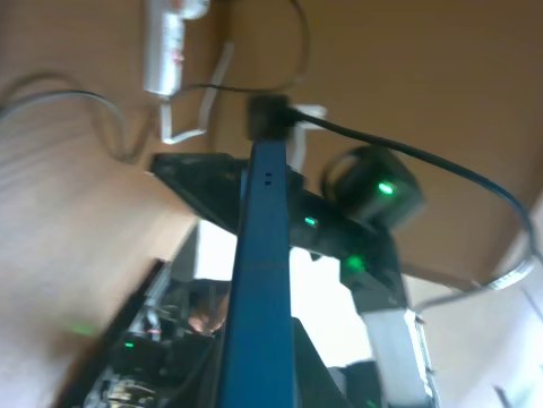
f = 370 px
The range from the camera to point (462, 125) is 807 mm.
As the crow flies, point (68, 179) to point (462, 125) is 778 mm.
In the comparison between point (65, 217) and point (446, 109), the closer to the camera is point (65, 217).
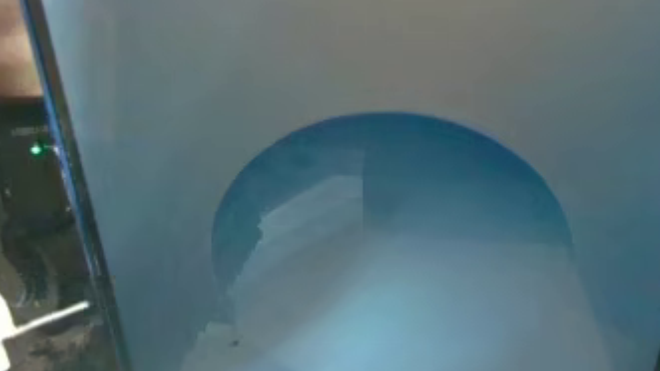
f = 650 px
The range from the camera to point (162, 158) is 75 mm.
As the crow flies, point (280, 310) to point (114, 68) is 36 mm.
